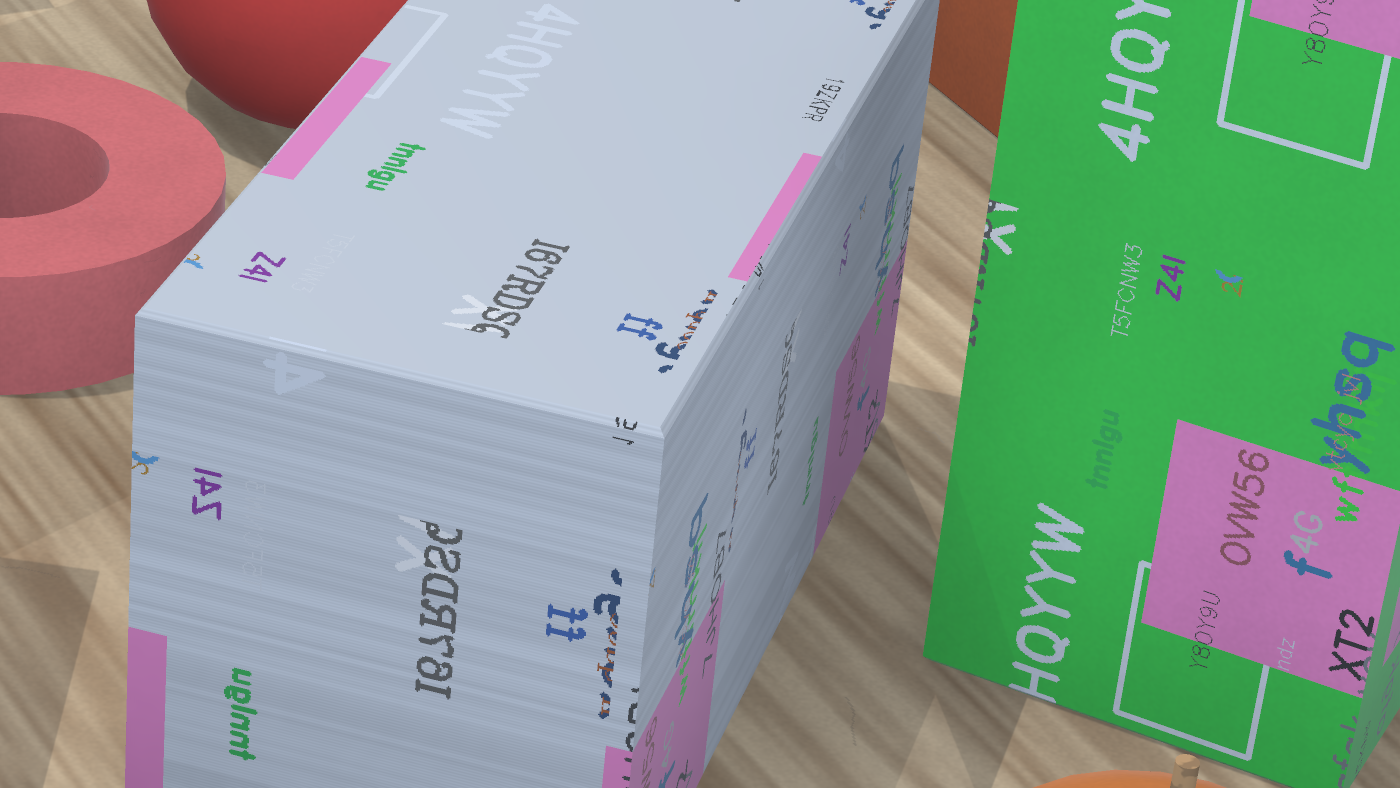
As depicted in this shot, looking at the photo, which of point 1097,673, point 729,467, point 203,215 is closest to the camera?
point 729,467

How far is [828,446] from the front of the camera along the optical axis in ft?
1.77

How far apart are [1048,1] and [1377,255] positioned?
0.161ft

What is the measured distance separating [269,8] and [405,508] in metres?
0.18

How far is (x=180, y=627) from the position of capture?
18.34 inches

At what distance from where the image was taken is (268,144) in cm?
63.6

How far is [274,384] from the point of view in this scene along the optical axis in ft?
1.46

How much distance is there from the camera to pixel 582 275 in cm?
46.2

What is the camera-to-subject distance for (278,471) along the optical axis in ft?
1.48

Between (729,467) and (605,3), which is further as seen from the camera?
(605,3)

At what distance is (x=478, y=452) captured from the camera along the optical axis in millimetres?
442

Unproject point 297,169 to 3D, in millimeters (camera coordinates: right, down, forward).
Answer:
(-48, -27, 477)

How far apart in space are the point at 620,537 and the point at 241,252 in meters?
0.06

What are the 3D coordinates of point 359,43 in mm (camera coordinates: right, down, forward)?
(-52, -53, 610)

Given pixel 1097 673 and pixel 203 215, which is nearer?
pixel 1097 673

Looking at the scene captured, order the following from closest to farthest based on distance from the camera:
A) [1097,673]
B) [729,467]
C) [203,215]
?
[729,467] < [1097,673] < [203,215]

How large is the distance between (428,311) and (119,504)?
10.7cm

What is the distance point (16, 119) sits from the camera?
0.60m

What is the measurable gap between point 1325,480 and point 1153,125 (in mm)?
49

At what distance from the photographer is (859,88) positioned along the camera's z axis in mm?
509

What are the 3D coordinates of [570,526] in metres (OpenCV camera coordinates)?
(-0.014, 0.015, 0.444)

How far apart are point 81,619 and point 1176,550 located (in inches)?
5.53
